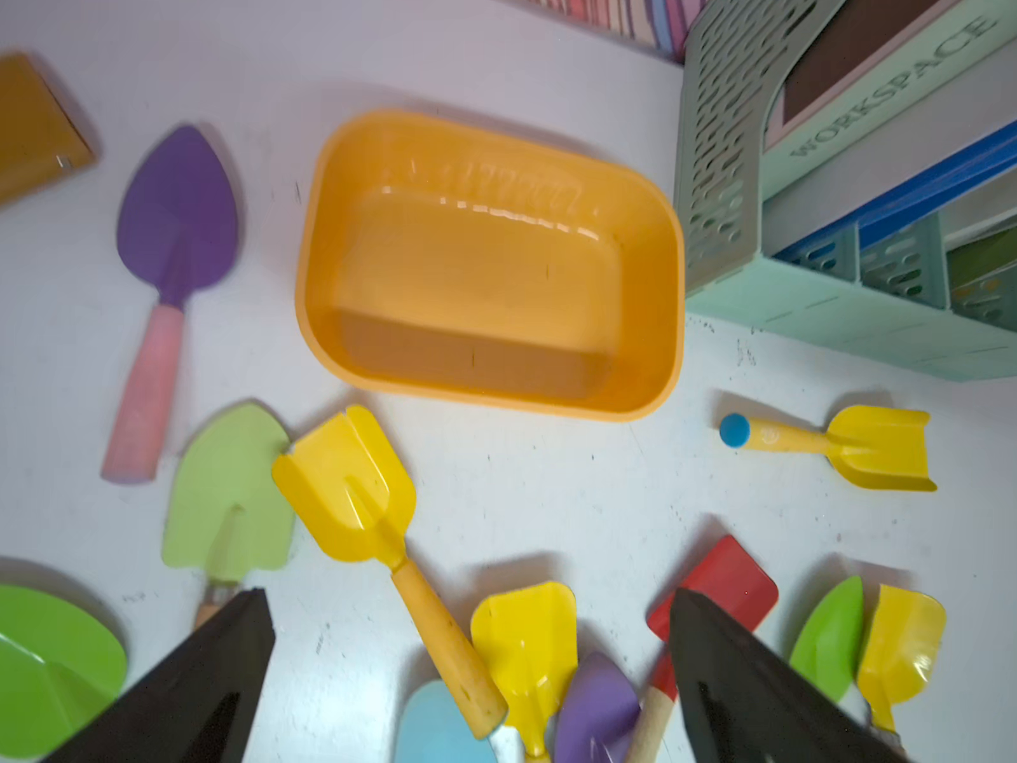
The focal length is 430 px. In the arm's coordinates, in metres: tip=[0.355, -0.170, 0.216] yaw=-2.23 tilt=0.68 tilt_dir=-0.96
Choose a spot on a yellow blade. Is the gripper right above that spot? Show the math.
Yellow blade: at (343, 481)
Spot straight below the gripper: (397, 510)
Gap right in the image: about -0.035 m
Gap up in the image: about 0.019 m
Image right, in the arm's axes = (cos(yaw), sin(yaw)) = (cos(-2.23), sin(-2.23)) = (-0.612, -0.790)
Image up, in the arm's axes = (-sin(yaw), cos(yaw)) = (0.790, -0.612)
Move = gap right * image right + gap up * image up = -0.035 * (-0.612, -0.790) + 0.019 * (0.790, -0.612) = (0.036, 0.016) m
New position = tip + move = (0.355, -0.170) + (0.036, 0.016) = (0.391, -0.154) m
Distance to move = sqrt(0.036^2 + 0.016^2) = 0.039 m
Lined up (within 0.02 m)? 0.039 >= 0.02, so no
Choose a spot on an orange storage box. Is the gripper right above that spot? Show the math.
Orange storage box: at (491, 266)
Spot straight below the gripper: (397, 510)
Gap right in the image: about 0.068 m
Gap up in the image: about 0.168 m
Image right, in the arm's axes = (cos(yaw), sin(yaw)) = (cos(-2.23), sin(-2.23)) = (-0.612, -0.790)
Image up, in the arm's axes = (-sin(yaw), cos(yaw)) = (0.790, -0.612)
Move = gap right * image right + gap up * image up = 0.068 * (-0.612, -0.790) + 0.168 * (0.790, -0.612) = (0.091, -0.157) m
New position = tip + move = (0.355, -0.170) + (0.091, -0.157) = (0.446, -0.327) m
Distance to move = sqrt(0.091^2 + (-0.157)^2) = 0.181 m
Lined up (within 0.02 m)? 0.181 >= 0.02, so no
